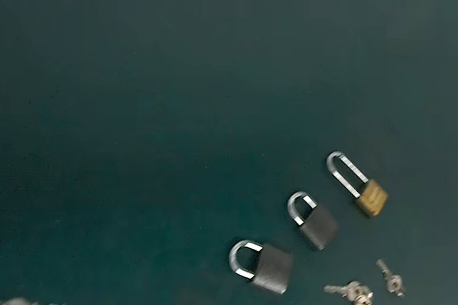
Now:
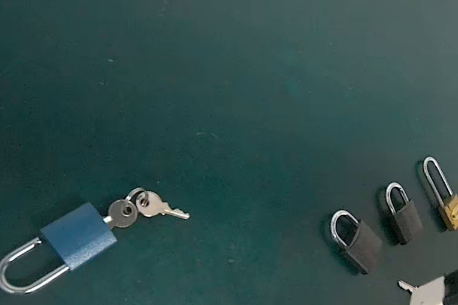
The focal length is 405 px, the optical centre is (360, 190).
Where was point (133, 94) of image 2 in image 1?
out of view
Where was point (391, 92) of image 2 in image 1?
[276, 101]
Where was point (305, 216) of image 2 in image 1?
[201, 260]
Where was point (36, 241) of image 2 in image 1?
out of view
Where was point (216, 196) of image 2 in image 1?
[93, 276]
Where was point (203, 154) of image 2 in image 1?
[68, 240]
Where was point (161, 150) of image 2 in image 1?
[16, 253]
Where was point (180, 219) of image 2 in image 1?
out of view
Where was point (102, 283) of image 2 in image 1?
out of view
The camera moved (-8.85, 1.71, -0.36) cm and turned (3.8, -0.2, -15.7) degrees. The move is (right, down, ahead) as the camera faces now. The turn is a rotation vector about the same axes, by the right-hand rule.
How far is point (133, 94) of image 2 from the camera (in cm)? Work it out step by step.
Same point in image 1: out of view, so can't triangulate
Depth by eye ≈ 24.2 cm
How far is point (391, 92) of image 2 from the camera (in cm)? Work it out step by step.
Same point in image 1: (276, 101)
Lens distortion: small, but non-square pixels can throw off triangulation
Depth by eye ≈ 40.0 cm
